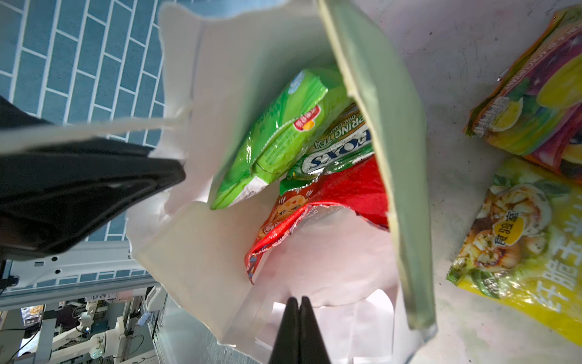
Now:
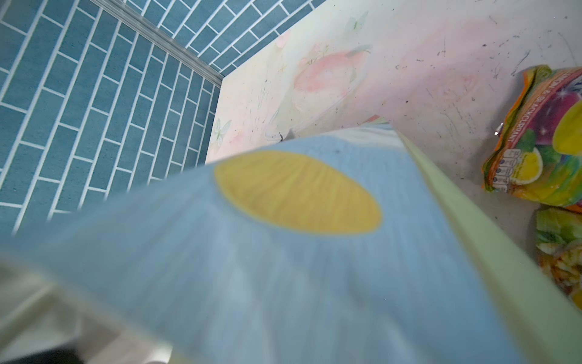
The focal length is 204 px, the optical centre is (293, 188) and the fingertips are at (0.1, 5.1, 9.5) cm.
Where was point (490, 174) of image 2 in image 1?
[475, 119]
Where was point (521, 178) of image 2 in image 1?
[497, 126]
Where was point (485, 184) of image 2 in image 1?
[467, 128]
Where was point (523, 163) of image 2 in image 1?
[506, 112]
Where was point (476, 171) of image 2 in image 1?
[467, 116]
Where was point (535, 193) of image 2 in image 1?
[503, 140]
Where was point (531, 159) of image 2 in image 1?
[513, 108]
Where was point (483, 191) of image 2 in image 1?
[465, 136]
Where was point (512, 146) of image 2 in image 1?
[504, 94]
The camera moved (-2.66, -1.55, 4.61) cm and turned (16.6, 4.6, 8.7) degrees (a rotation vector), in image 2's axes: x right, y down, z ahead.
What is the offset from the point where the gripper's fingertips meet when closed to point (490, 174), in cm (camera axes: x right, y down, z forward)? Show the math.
Same point in image 1: (475, 119)
Lens distortion: small
Corrected for the turn = (475, 119) rotated by (-16.6, -4.6, -8.7) degrees = (431, 161)
Shift in x = 431 - 490 = -59 px
Pixels from centre = 431 - 293 = 138 px
Depth = (focal length * move right - pixels from centre * move ahead) / shift = (204 * (-2.66) - 138 * 4.61) / (-59) = (-542.64 - 636.18) / (-59) = -1178.82 / (-59) = 20.0 cm
Right of the camera = (x - centre x) * depth / focal length = (490 - 293) * 20.0 / 204 = 19.3 cm
Down from the camera = (y - centre y) * depth / focal length = (174 - 188) * 20.0 / 204 = -1.4 cm
Offset = (right, down, depth) - fingertips = (19.3, -1.4, 20.0) - (0.1, 5.1, 9.5) = (19.2, -6.5, 10.5) cm
If I closed now, would that point be between the fingertips? no
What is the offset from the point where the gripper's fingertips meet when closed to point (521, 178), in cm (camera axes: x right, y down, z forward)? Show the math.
Same point in image 1: (497, 126)
Lens distortion: small
Corrected for the turn = (497, 126) rotated by (-16.6, -4.6, -8.7) degrees = (450, 164)
Shift in x = 450 - 521 = -71 px
Pixels from centre = 450 - 293 = 157 px
Depth = (focal length * move right - pixels from centre * move ahead) / shift = (204 * (-2.66) - 157 * 4.61) / (-71) = (-542.64 - 723.77) / (-71) = -1266.41 / (-71) = 17.8 cm
Right of the camera = (x - centre x) * depth / focal length = (521 - 293) * 17.8 / 204 = 19.9 cm
Down from the camera = (y - centre y) * depth / focal length = (178 - 188) * 17.8 / 204 = -0.9 cm
Offset = (right, down, depth) - fingertips = (19.9, -0.9, 17.8) - (0.1, 5.1, 9.5) = (19.8, -6.0, 8.3) cm
If I closed now, would that point be between the fingertips? no
